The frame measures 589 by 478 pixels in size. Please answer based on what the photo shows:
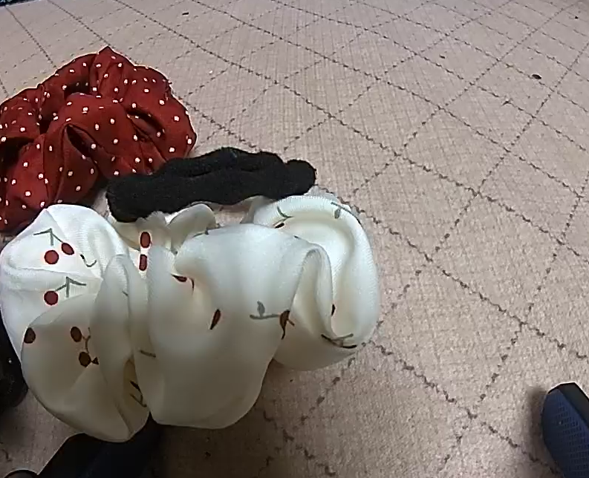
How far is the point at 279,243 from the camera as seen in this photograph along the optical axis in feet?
0.27

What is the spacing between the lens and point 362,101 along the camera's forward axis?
19.1cm

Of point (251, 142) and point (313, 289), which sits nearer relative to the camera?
point (313, 289)

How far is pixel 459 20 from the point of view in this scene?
252 mm

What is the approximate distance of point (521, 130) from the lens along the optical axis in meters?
0.18

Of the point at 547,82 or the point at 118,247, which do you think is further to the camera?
the point at 547,82

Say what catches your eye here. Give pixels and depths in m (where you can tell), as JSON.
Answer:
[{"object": "red dotted scrunchie", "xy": [87, 128], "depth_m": 0.142}, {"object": "white cherry scrunchie", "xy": [183, 313], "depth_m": 0.080}, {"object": "black fuzzy band", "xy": [212, 182]}]

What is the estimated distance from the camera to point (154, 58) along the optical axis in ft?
0.75

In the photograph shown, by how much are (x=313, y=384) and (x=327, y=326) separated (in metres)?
0.03

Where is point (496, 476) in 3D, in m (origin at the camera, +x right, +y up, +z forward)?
(0.047, -0.058, 0.091)

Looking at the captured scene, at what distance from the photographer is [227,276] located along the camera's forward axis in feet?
0.26

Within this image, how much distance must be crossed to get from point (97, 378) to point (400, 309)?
8.2 centimetres

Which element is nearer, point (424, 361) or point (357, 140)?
point (424, 361)

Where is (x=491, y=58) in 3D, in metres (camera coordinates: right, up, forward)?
(0.105, 0.101, 0.219)

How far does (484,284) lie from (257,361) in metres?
0.08

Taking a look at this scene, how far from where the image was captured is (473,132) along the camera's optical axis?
6.93 inches

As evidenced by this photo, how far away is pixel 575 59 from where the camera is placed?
0.23 meters

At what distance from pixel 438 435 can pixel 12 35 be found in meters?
0.38
